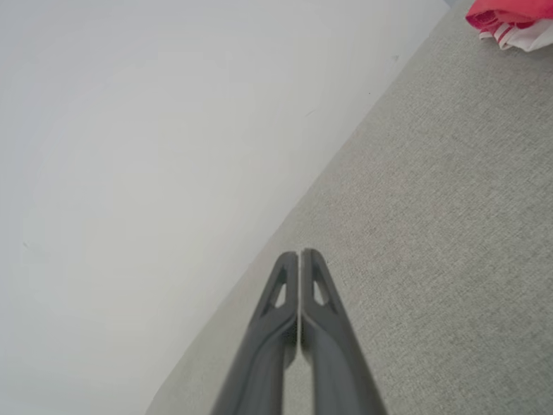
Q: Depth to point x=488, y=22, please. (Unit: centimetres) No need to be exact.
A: 23 cm
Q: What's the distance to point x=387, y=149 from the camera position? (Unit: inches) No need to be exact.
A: 12 in
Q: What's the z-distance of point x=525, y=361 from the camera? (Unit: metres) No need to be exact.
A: 0.14 m
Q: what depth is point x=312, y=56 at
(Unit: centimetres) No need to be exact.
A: 51 cm
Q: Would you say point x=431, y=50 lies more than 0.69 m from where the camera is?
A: No
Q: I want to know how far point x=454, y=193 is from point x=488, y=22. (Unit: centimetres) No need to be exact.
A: 12 cm
